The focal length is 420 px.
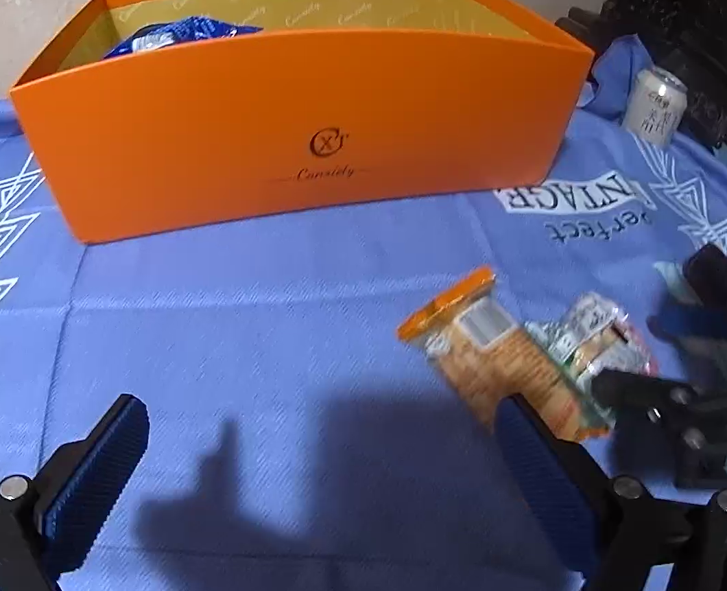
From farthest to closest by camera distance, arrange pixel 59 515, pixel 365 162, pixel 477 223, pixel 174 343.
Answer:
pixel 477 223 → pixel 365 162 → pixel 174 343 → pixel 59 515

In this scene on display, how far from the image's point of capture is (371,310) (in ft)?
0.714

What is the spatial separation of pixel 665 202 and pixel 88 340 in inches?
18.27

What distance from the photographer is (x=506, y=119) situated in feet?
0.775

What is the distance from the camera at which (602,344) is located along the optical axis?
0.612ft

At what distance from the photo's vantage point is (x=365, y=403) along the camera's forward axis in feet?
0.613

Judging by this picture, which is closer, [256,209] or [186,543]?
[186,543]

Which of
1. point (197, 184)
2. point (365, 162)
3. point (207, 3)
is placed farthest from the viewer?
point (207, 3)

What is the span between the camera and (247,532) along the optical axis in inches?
5.74

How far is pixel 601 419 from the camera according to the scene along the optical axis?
0.166 metres

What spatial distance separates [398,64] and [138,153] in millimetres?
139

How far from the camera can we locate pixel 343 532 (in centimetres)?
15.1

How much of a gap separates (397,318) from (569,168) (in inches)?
8.75

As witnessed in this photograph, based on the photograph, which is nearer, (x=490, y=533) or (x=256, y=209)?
(x=490, y=533)

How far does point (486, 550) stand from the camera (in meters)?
0.149

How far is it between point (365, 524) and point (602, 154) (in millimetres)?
355

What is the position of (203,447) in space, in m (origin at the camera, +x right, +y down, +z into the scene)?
(-0.067, 0.066, 0.164)

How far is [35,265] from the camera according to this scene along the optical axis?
8.26 inches

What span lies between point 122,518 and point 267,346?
107 millimetres

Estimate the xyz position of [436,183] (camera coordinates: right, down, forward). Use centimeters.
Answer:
(4.9, -7.3, 26.9)

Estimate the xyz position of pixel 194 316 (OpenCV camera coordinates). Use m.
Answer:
(-0.086, 0.011, 0.204)

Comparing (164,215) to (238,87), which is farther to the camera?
(164,215)

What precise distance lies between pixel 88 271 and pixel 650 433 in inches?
13.17
